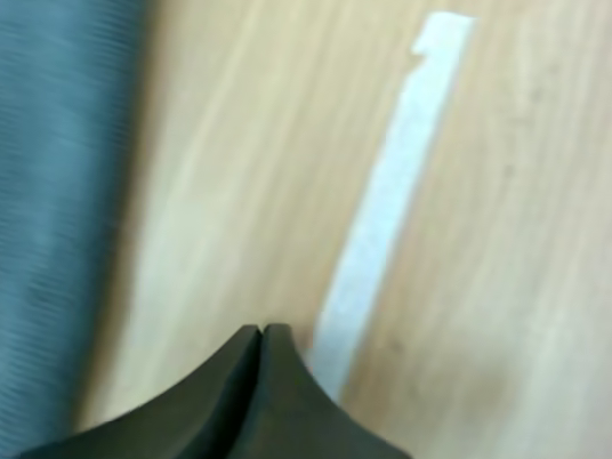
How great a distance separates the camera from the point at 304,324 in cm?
12.7

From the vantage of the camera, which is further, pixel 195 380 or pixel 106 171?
pixel 106 171

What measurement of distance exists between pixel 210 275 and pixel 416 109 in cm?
7.4

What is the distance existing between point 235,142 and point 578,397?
0.370ft

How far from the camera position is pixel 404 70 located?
116 mm

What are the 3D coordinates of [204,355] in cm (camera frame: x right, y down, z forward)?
(-2.9, 3.6, 12.9)

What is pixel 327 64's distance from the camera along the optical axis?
0.120 m

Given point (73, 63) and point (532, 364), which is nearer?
point (532, 364)

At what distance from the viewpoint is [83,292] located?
0.133 m

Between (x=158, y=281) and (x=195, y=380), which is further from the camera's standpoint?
(x=158, y=281)

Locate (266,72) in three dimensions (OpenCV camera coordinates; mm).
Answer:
(-11, -44, 125)

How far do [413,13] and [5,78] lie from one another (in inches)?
4.90

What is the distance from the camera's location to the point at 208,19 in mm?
125

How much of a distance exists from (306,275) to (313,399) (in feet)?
0.171

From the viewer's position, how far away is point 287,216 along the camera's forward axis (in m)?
0.127

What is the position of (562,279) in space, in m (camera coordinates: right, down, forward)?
(0.064, 0.012, 0.109)

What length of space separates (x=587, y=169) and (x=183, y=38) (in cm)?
11.6

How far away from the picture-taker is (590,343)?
0.108 meters

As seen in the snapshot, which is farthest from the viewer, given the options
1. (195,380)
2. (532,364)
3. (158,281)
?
(158,281)

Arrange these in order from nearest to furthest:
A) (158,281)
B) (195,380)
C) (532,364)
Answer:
(195,380) → (532,364) → (158,281)

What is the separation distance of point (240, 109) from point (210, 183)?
23 mm

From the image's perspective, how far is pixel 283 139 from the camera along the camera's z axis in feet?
0.414

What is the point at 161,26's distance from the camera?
0.132m
